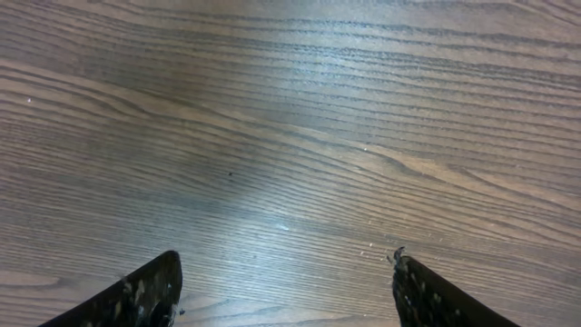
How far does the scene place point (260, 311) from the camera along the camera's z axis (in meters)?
0.268

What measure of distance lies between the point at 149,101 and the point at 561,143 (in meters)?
0.323

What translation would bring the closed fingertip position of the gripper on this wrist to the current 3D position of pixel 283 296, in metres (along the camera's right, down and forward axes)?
(-0.006, 0.085, 0.170)

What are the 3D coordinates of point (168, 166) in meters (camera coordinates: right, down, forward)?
(-0.090, 0.002, 0.214)

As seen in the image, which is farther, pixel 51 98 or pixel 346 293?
pixel 346 293

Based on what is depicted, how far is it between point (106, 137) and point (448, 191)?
267 mm

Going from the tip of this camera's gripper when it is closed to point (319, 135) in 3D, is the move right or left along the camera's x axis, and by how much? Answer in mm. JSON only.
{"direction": "right", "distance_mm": 21}

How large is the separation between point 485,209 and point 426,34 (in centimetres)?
16.0

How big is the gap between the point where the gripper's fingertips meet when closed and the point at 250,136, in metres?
0.133

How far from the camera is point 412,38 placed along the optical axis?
0.663 feet

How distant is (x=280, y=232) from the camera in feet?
0.795

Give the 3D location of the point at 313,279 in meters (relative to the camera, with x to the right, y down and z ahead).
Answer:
(0.020, 0.102, 0.262)

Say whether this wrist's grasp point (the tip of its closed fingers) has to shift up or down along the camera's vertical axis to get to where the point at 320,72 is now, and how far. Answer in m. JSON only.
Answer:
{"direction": "up", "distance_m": 0.097}

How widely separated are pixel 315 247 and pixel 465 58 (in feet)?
0.606

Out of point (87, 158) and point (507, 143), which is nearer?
point (87, 158)

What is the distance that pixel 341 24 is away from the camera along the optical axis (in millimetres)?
195

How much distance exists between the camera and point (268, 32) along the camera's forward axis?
7.55 inches

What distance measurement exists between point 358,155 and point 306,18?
104 millimetres

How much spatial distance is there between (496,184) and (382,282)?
0.427ft

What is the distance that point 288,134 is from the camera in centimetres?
21.6

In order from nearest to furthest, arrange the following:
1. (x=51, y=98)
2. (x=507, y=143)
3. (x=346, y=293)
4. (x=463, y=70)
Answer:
(x=51, y=98), (x=463, y=70), (x=507, y=143), (x=346, y=293)

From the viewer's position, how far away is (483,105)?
0.735 feet

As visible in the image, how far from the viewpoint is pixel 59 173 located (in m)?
0.208

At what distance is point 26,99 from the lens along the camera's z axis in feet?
0.622

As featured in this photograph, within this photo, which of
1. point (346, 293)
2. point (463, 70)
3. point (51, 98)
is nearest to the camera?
point (51, 98)

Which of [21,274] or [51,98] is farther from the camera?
[21,274]

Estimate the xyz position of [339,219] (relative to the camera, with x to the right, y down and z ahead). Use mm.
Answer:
(40, 46, 244)
